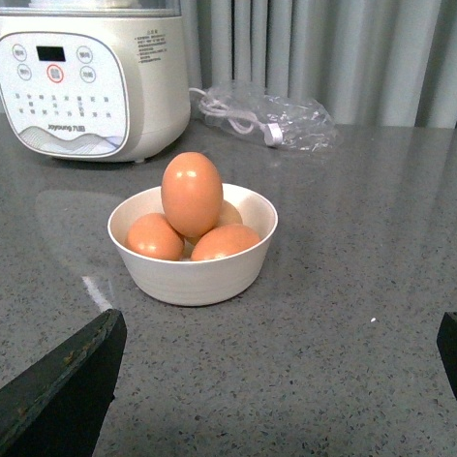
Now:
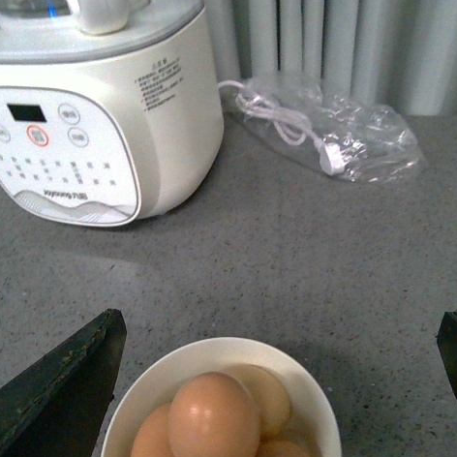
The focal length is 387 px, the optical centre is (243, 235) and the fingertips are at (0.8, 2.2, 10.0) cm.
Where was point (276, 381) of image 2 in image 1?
[233, 209]
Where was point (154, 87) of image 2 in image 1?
[147, 47]
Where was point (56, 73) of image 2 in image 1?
[80, 22]
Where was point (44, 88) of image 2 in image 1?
[68, 33]
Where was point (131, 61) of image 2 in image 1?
[133, 24]
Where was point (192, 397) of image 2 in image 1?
[180, 165]
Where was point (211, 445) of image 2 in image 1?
[192, 200]
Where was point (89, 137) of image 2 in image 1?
[96, 74]
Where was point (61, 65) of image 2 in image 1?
[84, 18]
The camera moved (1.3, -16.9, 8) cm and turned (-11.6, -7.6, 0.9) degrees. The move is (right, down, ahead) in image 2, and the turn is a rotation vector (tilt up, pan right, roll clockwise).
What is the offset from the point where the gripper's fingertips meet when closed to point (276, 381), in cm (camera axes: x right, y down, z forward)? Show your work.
Match in image 1: (233, 209)
Lens distortion: small
Corrected for the turn = (233, 209) rotated by (11.6, 7.6, -0.9) degrees = (284, 127)
Disparity in y = 127 - 381 = -254 px
Pixels from centre = 127 - 235 = -108 px
Depth = (focal length × move down - pixels from centre × move ahead) / disparity = (387 × (-16.9) - (-108) × 8) / (-254) = (-6540.3 - (-864)) / (-254) = -5676.3 / (-254) = 22.3 cm
Right of the camera = (x - centre x) × depth / focal length = (276 - 243) × 22.3 / 387 = 1.9 cm
Down from the camera = (y - centre y) × depth / focal length = (381 - 235) × 22.3 / 387 = 8.4 cm
Offset = (right, down, depth) - fingertips = (1.9, 8.4, 22.3) - (0.8, 2.2, 10.0) = (1.1, 6.2, 12.3) cm
Between the fingers? no
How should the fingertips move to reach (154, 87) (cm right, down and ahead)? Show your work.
Match in image 1: (147, 47)
Lens distortion: small
Corrected for the turn = (147, 47) rotated by (11.6, 7.6, -0.9) degrees = (187, -54)
Disparity in y = -54 - 87 = -141 px
Pixels from centre = -54 - 235 = -289 px
Depth = (focal length × move down - pixels from centre × move ahead) / disparity = (387 × (-16.9) - (-289) × 8) / (-141) = (-6540.3 - (-2312)) / (-141) = -4228.3 / (-141) = 30.0 cm
Right of the camera = (x - centre x) × depth / focal length = (154 - 243) × 30.0 / 387 = -6.9 cm
Down from the camera = (y - centre y) × depth / focal length = (87 - 235) × 30.0 / 387 = -11.5 cm
Offset = (right, down, depth) - fingertips = (-6.9, -11.5, 30.0) - (0.8, 2.2, 10.0) = (-7.7, -13.7, 20.0) cm
Between the fingers? no
